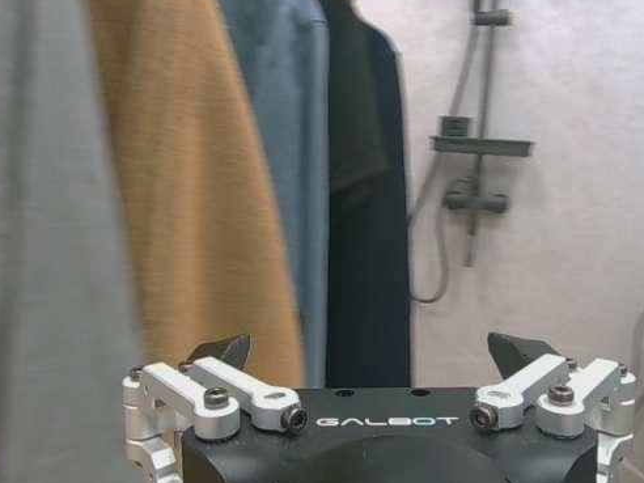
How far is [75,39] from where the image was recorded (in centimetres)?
23.6

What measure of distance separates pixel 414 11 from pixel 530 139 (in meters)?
0.532

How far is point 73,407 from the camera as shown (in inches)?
9.06

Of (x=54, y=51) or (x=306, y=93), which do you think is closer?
(x=54, y=51)

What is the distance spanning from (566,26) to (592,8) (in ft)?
0.270

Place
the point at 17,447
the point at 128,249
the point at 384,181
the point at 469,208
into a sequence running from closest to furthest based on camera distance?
the point at 17,447 → the point at 128,249 → the point at 384,181 → the point at 469,208

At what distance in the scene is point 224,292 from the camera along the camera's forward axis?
326 millimetres

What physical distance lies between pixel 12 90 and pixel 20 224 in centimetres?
5.8

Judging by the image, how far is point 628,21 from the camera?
1.384 metres

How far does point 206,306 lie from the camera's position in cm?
32.2

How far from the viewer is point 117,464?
9.32 inches

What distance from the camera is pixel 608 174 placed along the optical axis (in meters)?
1.452

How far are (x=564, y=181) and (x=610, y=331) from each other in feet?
1.544

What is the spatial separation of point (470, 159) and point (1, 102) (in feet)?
4.823

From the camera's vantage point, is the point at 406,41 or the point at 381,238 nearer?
the point at 381,238

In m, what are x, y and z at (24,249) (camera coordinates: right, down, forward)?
(-0.128, 0.003, 0.227)

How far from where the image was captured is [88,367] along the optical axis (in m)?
0.233

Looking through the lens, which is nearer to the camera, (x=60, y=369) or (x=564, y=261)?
(x=60, y=369)

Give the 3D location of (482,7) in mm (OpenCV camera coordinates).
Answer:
(471, -687, 1467)

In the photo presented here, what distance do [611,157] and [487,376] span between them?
0.763 metres

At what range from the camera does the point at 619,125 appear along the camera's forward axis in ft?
4.678

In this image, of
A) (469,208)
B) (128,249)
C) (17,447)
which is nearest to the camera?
(17,447)

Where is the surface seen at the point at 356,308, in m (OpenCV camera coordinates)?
(0.040, 0.076, 0.592)
